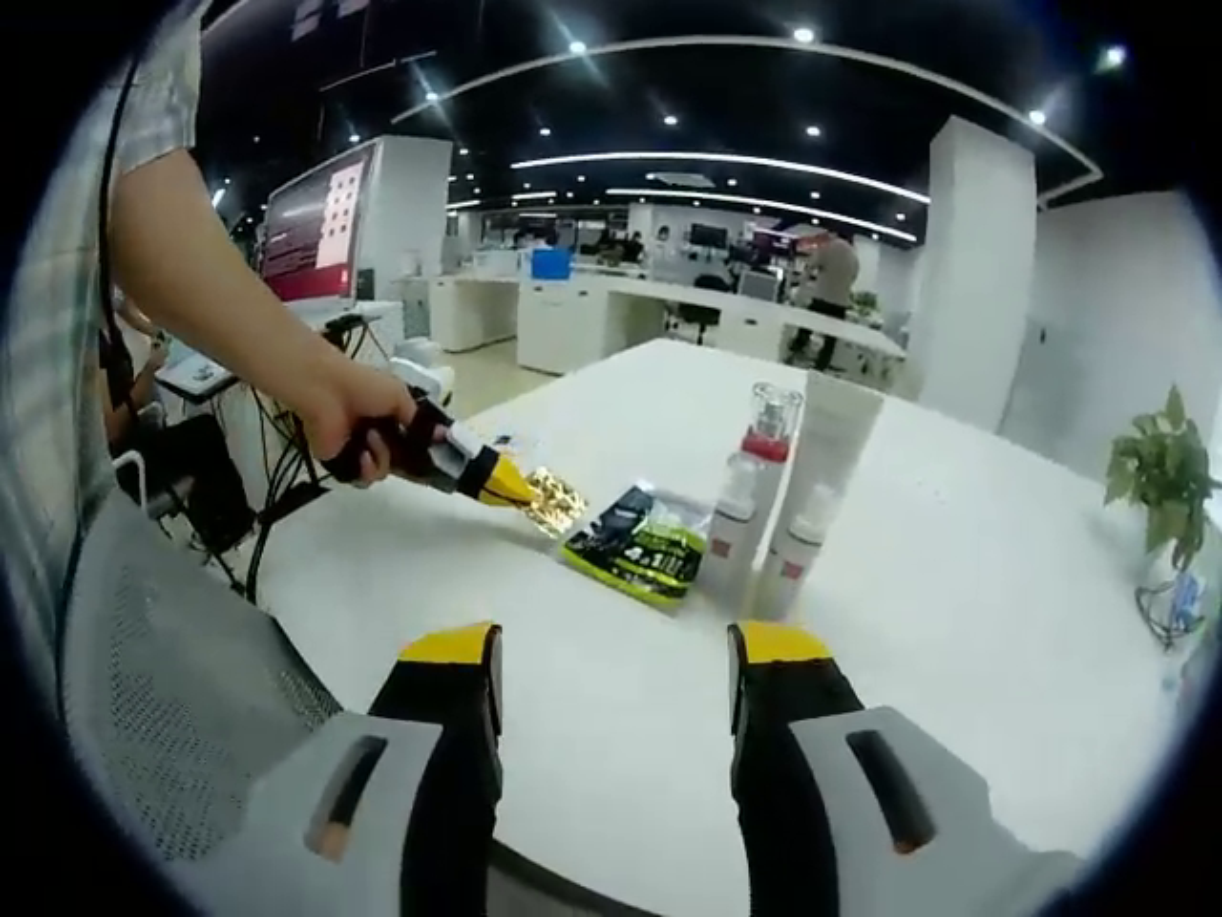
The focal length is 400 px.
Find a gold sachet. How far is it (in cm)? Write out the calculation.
Position in the image: (558, 507)
Edge pixels: (527, 479), (573, 525)
Size in pixels = √((573 − 527)² + (525 − 479)²) = 65 px
True size ≈ 6.0 cm
Distance from the camera = focal length × true size / size in pixels = 400 × 6.0 / 65 = 36.9 cm
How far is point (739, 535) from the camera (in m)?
0.284
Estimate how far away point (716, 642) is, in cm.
27.0
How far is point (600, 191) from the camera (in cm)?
507.2
